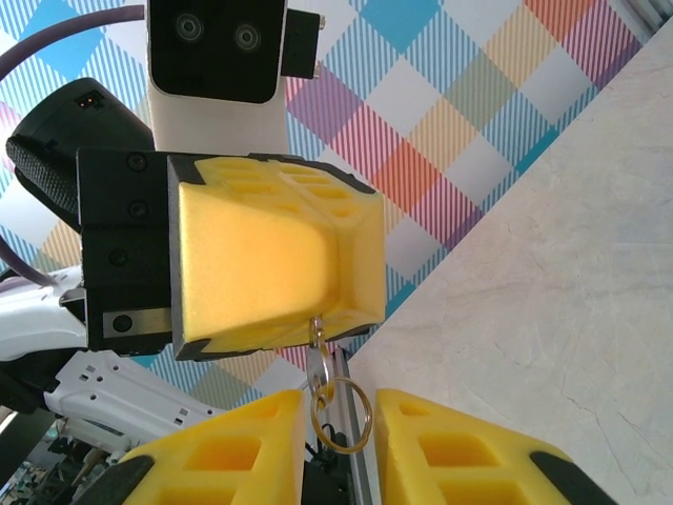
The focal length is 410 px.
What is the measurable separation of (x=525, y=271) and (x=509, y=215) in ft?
0.435

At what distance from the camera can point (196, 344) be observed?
88mm

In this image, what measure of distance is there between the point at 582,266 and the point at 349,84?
1.381ft

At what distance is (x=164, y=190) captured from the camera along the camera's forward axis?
0.133 meters

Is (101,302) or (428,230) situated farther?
(428,230)

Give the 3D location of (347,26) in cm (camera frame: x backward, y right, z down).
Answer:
(-61.6, 2.4, -34.1)

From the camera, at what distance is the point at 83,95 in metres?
0.187

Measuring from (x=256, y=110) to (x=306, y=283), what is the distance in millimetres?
96

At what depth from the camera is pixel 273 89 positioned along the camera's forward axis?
148mm

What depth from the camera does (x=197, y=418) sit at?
0.428 m

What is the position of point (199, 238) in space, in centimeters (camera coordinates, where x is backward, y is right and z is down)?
(-8.2, -2.6, -0.3)

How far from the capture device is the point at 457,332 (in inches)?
20.11

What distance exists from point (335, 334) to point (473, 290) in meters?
0.466

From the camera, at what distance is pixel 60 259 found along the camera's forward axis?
2.284 feet

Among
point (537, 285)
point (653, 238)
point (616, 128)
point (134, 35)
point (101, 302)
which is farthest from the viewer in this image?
point (134, 35)

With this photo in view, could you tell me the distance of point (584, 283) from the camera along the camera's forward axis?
1.303 ft

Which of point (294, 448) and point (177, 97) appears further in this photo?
point (177, 97)
